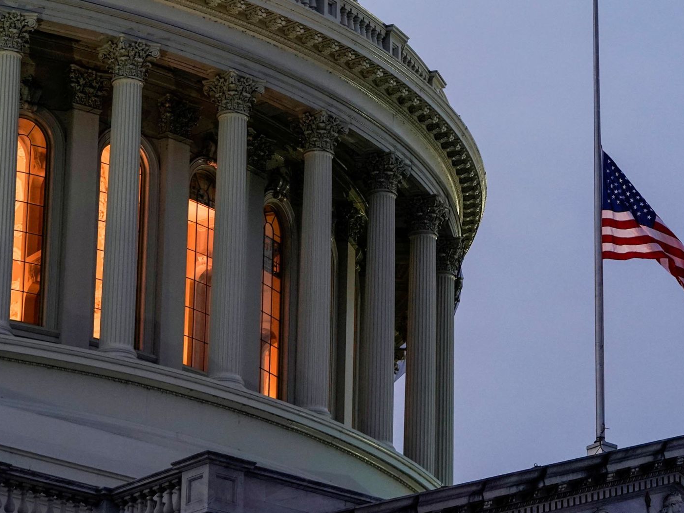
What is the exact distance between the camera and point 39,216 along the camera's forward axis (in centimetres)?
5076

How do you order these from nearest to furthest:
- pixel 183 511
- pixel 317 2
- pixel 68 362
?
1. pixel 183 511
2. pixel 68 362
3. pixel 317 2

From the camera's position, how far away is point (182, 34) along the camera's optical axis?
165 feet

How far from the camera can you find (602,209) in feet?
156

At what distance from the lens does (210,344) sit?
162ft

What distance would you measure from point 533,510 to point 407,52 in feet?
73.7

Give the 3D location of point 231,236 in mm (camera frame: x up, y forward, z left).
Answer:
(446, 50172, 2421)

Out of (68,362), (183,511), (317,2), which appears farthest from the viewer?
(317,2)

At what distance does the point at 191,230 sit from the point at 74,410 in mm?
8939

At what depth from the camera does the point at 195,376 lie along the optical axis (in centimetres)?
4755

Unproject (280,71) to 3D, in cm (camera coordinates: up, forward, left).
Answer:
(422, 5204, 141)

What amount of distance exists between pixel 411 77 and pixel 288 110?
3629 mm

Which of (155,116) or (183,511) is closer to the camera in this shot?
(183,511)

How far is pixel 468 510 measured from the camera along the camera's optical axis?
122ft

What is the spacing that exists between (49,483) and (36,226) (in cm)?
1344

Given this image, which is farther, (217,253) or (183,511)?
(217,253)

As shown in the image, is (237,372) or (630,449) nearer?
(630,449)

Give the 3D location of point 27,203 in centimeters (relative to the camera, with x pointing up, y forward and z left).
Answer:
(119, 5070, 698)

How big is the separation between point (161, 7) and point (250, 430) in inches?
377

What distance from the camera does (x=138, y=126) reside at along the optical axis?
49.4 metres

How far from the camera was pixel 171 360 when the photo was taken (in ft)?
166

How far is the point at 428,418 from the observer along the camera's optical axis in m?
56.9

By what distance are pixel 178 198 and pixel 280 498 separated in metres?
16.1
